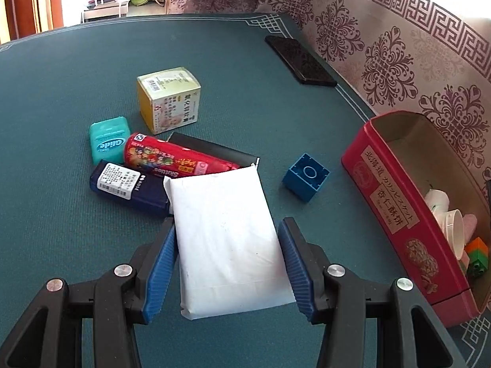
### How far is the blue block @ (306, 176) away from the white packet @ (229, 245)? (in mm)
122 millimeters.

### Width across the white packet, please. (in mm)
47 millimeters.

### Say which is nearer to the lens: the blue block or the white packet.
The white packet.

